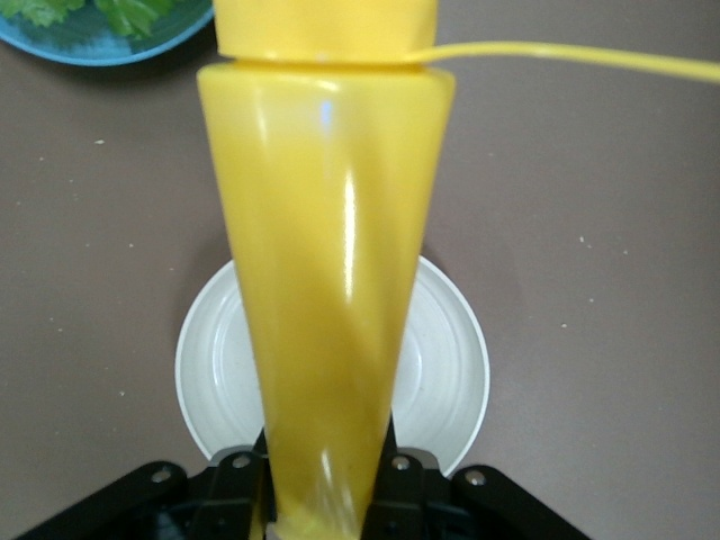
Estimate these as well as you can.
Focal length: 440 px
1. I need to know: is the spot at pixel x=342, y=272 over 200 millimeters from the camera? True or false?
False.
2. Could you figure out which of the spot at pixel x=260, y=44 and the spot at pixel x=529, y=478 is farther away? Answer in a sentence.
Ranking the spot at pixel x=260, y=44 and the spot at pixel x=529, y=478 by depth, the farther comes out as the spot at pixel x=529, y=478.
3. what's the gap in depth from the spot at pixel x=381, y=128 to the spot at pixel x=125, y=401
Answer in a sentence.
The depth of the spot at pixel x=125, y=401 minus the depth of the spot at pixel x=381, y=128 comes out to 218 millimeters.
